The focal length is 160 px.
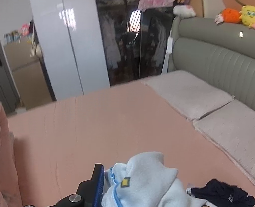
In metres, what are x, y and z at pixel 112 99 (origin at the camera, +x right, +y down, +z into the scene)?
(-0.113, -0.029, 1.164)

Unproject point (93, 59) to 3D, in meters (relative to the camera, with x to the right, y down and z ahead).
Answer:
(-0.424, -0.574, 1.896)

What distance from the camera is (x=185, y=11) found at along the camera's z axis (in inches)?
47.98

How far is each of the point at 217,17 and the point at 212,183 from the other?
1125mm

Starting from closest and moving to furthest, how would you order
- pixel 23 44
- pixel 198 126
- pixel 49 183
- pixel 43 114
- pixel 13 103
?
pixel 49 183, pixel 198 126, pixel 43 114, pixel 23 44, pixel 13 103

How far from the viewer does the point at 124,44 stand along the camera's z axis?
6.520 ft

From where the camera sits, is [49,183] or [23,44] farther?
[23,44]

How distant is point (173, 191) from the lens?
72 millimetres

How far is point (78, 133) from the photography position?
33.51 inches

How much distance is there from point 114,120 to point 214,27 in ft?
3.450

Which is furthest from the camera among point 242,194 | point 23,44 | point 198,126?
point 23,44

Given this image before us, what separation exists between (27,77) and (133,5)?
5.476 ft

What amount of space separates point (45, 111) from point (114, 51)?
1.250 m

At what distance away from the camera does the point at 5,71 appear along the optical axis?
5.936 ft

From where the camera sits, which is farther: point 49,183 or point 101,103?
point 101,103

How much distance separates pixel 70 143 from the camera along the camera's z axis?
2.575 feet

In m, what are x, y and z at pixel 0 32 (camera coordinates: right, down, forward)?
(-1.663, -1.077, 1.416)

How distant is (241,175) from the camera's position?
495mm

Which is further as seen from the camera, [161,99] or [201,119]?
[161,99]

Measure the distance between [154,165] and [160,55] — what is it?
2.349 meters

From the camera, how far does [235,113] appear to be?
77.4 cm

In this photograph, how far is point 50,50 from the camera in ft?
5.382

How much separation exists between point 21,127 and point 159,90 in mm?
1096
